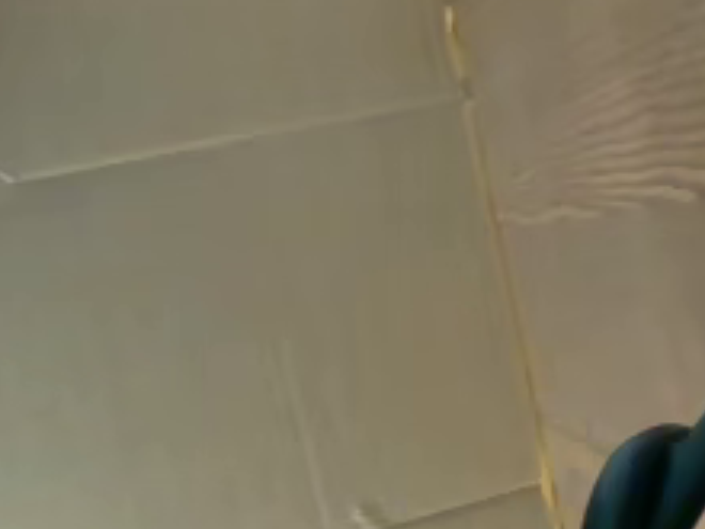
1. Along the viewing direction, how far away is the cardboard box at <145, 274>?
That's 963 millimetres.
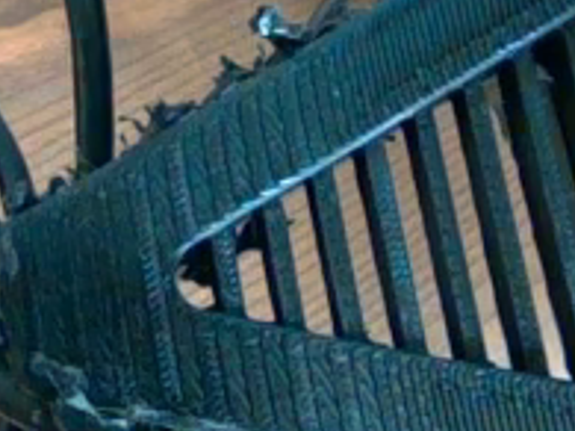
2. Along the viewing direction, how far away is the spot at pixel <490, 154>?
That's 87 millimetres.
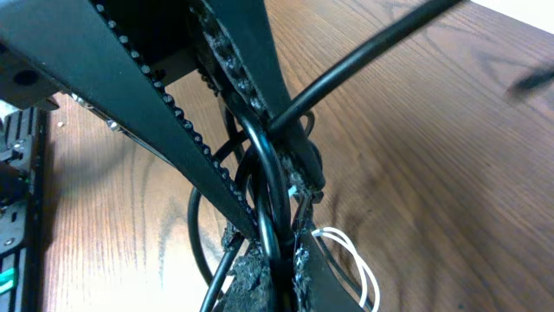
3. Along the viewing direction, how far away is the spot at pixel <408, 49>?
That's 428 millimetres.
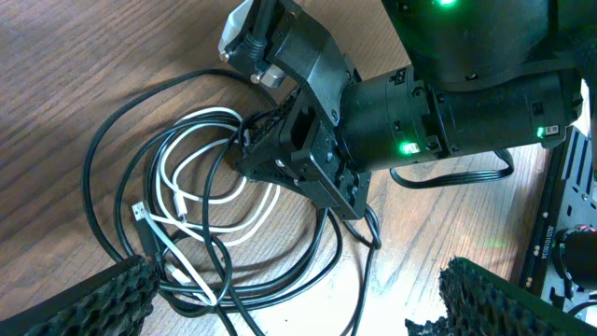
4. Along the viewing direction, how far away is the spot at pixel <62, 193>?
That's 215 millimetres.
